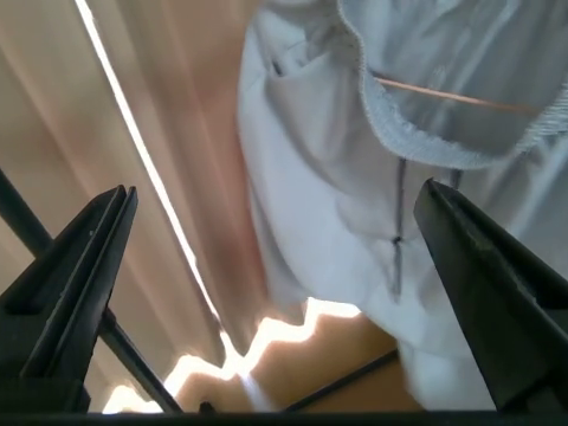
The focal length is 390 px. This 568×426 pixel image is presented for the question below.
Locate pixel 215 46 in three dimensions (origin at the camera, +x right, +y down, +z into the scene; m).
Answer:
(-0.084, -0.205, 0.466)

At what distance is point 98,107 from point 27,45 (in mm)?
95

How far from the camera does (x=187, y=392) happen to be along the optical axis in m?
0.985

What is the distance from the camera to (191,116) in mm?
509

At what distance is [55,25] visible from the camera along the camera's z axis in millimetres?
377

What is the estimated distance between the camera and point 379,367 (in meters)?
1.033

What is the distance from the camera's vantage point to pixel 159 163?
0.527m

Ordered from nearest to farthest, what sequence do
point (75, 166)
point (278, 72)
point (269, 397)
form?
point (278, 72), point (75, 166), point (269, 397)

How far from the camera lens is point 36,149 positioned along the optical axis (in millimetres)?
448

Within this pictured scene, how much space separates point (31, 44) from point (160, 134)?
175 mm

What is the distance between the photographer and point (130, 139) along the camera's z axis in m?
0.487

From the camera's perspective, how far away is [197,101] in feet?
1.642

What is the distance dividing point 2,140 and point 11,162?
3.1 centimetres

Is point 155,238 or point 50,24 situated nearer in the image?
point 50,24

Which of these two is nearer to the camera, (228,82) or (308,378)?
(228,82)

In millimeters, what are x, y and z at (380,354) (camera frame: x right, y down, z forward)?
(257, 380, 1058)

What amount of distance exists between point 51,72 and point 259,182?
262mm

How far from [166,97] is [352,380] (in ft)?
2.818

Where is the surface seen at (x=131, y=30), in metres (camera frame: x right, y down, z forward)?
(-0.170, -0.205, 0.414)

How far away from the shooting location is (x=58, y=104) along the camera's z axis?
1.396 ft

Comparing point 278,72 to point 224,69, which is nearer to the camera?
point 278,72

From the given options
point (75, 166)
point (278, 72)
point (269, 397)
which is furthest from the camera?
point (269, 397)

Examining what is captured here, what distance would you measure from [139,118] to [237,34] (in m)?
0.162
